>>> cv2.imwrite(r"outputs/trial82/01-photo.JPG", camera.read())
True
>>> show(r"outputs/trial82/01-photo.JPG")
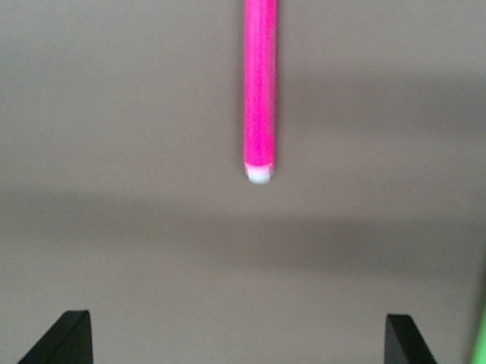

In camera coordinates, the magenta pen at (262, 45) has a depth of 25.0 centimeters.
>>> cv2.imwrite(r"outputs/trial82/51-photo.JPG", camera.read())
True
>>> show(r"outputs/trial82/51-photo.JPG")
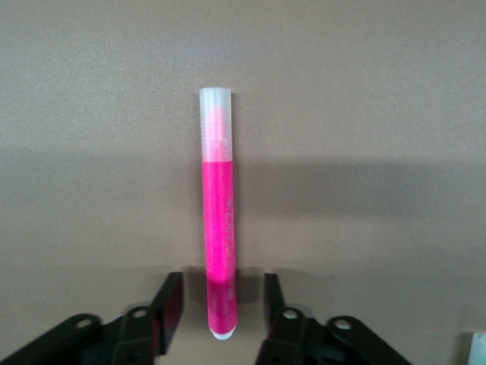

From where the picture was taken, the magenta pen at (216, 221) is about 14.7 centimeters away.
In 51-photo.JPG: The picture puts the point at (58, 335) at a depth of 10.3 centimeters.
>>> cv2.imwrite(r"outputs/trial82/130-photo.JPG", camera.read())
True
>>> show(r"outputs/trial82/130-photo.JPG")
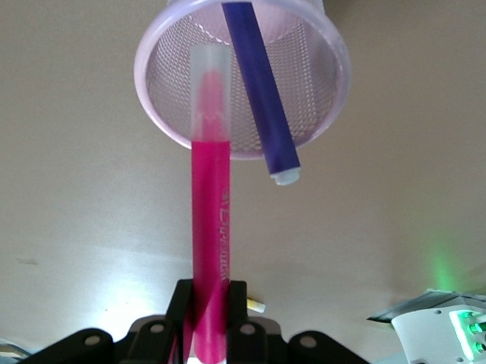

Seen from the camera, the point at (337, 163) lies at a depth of 34.2 centimeters.
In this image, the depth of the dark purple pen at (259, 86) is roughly 12.2 centimeters.
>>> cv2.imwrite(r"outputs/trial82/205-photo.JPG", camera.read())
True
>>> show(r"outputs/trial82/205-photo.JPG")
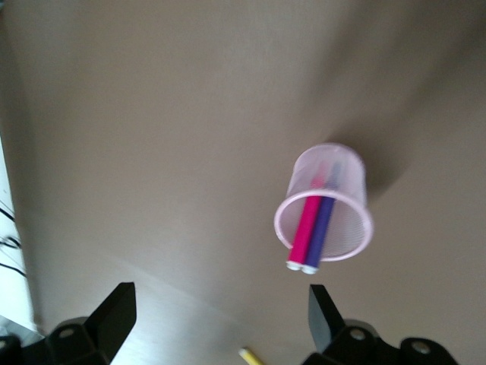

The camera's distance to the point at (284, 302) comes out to 52.8 centimeters.
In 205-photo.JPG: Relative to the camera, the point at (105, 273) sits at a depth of 66.1 centimeters.
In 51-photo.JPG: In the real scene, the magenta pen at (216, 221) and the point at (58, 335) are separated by 7.6 centimeters, point to point.
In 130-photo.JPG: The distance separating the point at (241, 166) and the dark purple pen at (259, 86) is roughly 22.7 centimeters.
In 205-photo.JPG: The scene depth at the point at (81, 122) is 42.1 centimeters.
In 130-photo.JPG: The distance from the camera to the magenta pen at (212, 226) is 12.1 centimeters.
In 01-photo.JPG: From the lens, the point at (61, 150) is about 28.4 centimeters away.
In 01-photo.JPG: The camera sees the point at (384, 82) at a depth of 25.6 centimeters.
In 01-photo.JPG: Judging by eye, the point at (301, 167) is 27.6 centimeters from the camera.
